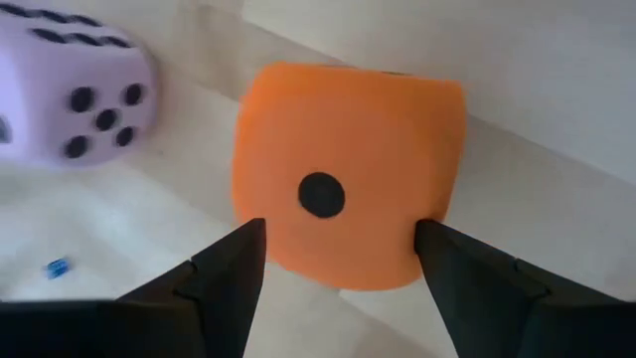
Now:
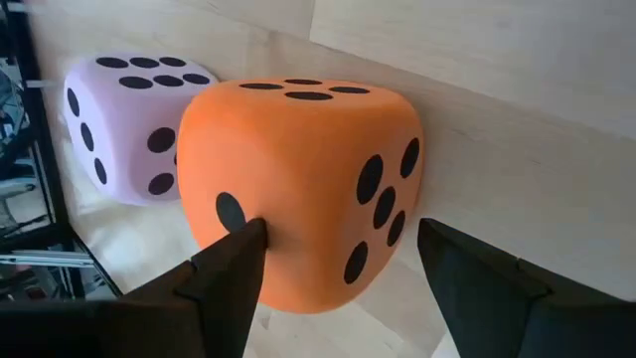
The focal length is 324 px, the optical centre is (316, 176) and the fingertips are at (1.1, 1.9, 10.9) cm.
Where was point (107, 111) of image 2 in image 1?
[18, 63]
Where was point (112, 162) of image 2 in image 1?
[23, 120]
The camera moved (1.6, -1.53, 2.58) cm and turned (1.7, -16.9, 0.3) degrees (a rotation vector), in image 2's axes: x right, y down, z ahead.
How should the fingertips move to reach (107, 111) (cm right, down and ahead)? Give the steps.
In image 1: (18, 63)
Lens distortion: small
With the camera's turn undone = (18, 63) rotated by (-1.7, 16.9, -0.3) degrees = (161, 94)
Shift in x = 161 - 107 = 54 px
Pixels from centre = 161 - 316 = -155 px
Depth = (focal length * move right - pixels from centre * move ahead) / shift = (324 * 1.6 - (-155) * 2.58) / 54 = (518.4 - (-399.9)) / 54 = 918.3 / 54 = 17.0 cm
Right of the camera = (x - centre x) * depth / focal length = (107 - 316) * 17.0 / 324 = -11.0 cm
Down from the camera = (y - centre y) * depth / focal length = (111 - 176) * 17.0 / 324 = -3.4 cm
Offset = (right, down, depth) - fingertips = (-11.0, -3.4, 17.0) - (1.1, 1.9, 10.9) = (-12.1, -5.3, 6.1) cm
Between the fingers? no
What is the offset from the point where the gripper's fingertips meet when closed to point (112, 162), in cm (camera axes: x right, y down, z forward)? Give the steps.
In image 1: (23, 120)
Lens distortion: small
With the camera's turn undone = (23, 120) rotated by (-1.7, 16.9, -0.3) degrees = (164, 140)
Shift in x = 164 - 112 = 52 px
Pixels from centre = 164 - 316 = -152 px
Depth = (focal length * move right - pixels from centre * move ahead) / shift = (324 * 1.6 - (-152) * 2.58) / 52 = (518.4 - (-392.16)) / 52 = 910.56 / 52 = 17.5 cm
Right of the camera = (x - centre x) * depth / focal length = (112 - 316) * 17.5 / 324 = -11.0 cm
Down from the camera = (y - centre y) * depth / focal length = (162 - 176) * 17.5 / 324 = -0.8 cm
Offset = (right, down, depth) - fingertips = (-11.0, -0.8, 17.5) - (1.1, 1.9, 10.9) = (-12.1, -2.7, 6.6) cm
Between the fingers? no
